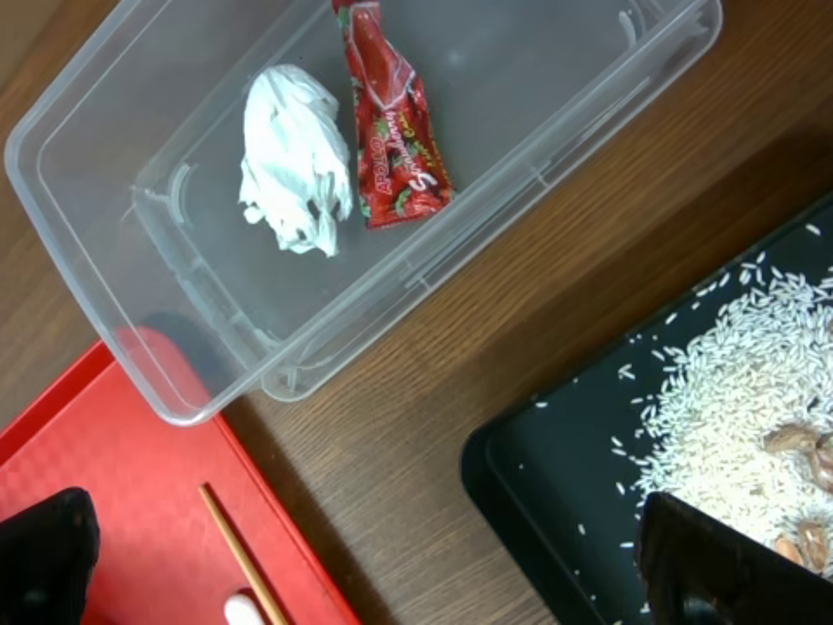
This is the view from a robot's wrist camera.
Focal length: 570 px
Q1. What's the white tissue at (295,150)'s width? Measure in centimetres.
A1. 5.9 cm

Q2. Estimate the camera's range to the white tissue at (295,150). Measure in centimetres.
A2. 31.6 cm

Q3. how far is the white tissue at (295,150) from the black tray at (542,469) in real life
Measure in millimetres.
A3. 223 mm

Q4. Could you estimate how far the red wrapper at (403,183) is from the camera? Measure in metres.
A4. 0.306 m

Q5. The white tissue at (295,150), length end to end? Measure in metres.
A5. 0.100 m

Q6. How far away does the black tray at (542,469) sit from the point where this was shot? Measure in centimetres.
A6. 30.6 cm

